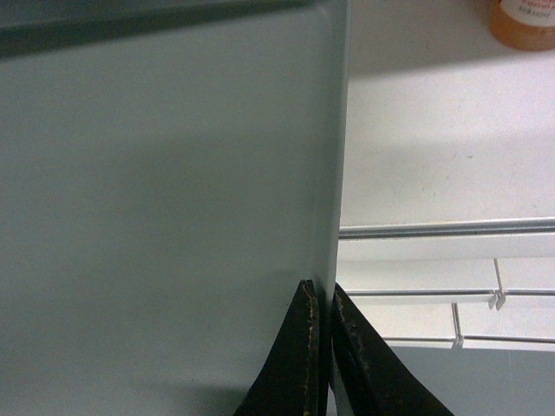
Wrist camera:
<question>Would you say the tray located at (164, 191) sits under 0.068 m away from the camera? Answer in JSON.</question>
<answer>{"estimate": false}</answer>
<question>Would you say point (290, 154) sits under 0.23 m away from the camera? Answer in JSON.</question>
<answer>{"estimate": true}</answer>
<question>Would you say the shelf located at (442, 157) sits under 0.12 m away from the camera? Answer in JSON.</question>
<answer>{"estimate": false}</answer>
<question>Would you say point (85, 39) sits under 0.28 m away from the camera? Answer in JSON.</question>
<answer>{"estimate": true}</answer>
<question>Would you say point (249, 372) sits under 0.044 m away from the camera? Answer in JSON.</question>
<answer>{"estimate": false}</answer>
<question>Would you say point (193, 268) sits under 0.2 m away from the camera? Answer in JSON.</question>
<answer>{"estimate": true}</answer>
